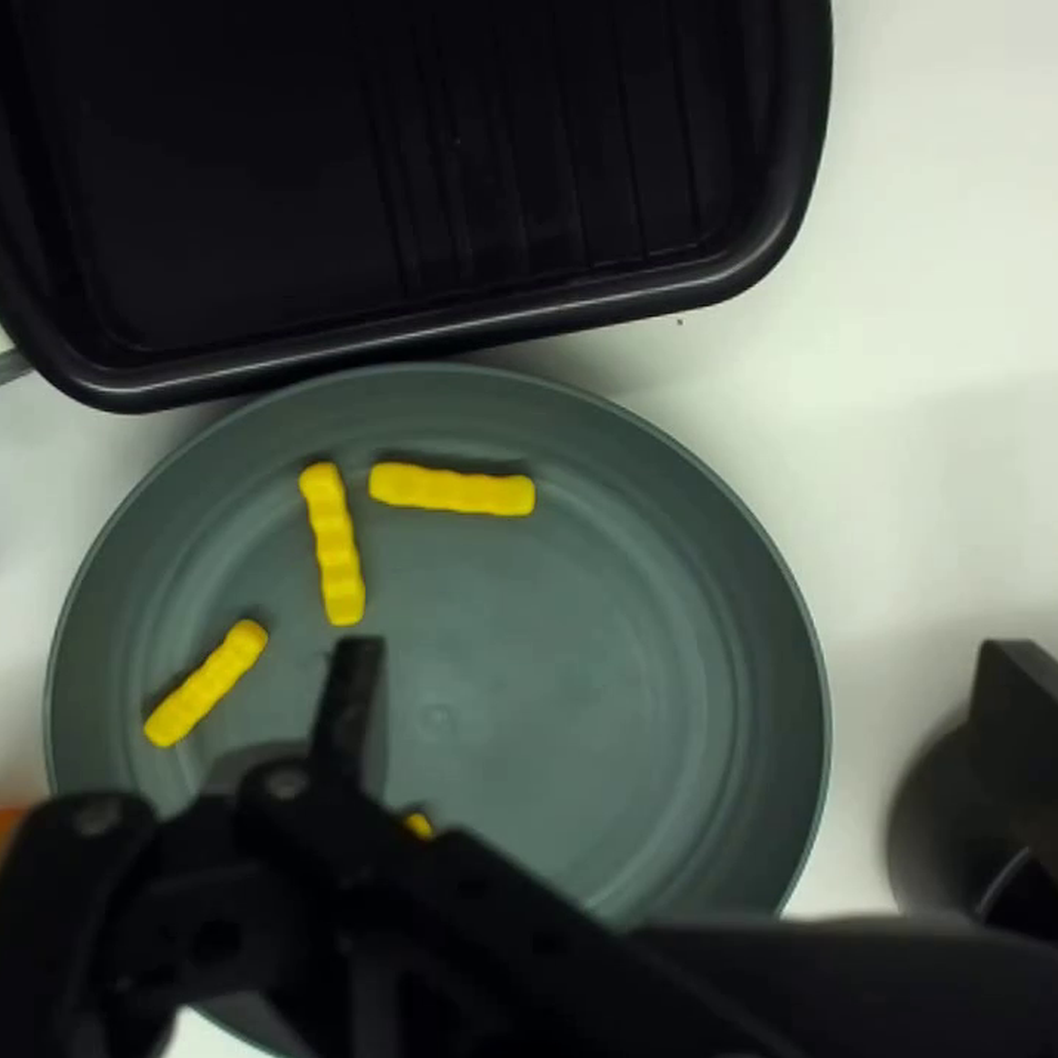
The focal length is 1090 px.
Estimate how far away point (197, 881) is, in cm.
11.0
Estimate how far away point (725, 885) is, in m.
0.370
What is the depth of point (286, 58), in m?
0.324
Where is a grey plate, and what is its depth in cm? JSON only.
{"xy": [608, 700], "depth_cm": 37.4}
